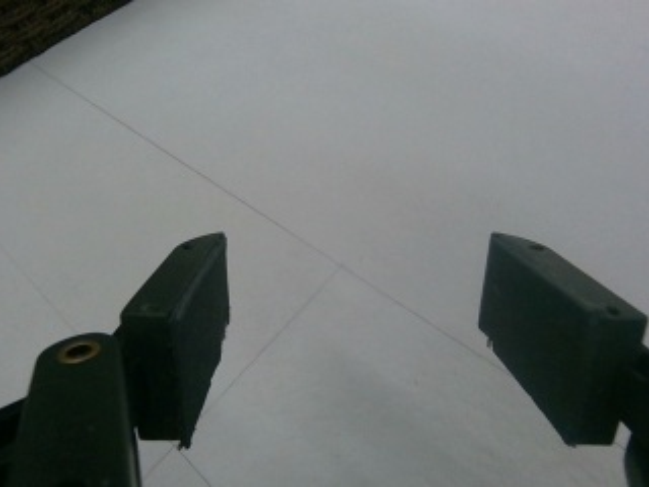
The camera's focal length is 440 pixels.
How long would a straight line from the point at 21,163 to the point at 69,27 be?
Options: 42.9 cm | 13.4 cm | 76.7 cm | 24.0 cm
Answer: 13.4 cm
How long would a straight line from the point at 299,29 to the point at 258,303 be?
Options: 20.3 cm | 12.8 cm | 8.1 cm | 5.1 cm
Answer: 20.3 cm
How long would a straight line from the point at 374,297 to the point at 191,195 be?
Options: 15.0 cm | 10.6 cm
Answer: 10.6 cm
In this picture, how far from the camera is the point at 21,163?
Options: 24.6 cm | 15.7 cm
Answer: 24.6 cm
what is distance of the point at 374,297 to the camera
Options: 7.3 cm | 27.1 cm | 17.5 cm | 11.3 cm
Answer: 17.5 cm
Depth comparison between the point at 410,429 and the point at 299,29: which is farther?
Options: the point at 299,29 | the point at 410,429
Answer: the point at 299,29
